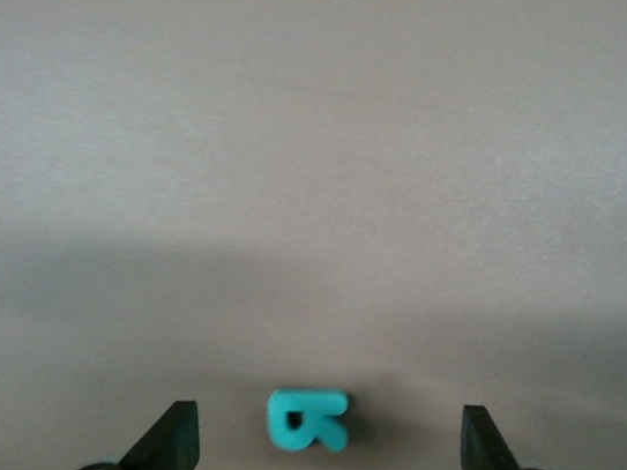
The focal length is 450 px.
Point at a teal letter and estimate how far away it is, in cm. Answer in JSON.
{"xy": [307, 422], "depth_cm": 19.3}
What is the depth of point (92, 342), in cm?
19.8
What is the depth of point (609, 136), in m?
0.20
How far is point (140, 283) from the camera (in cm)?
19.8
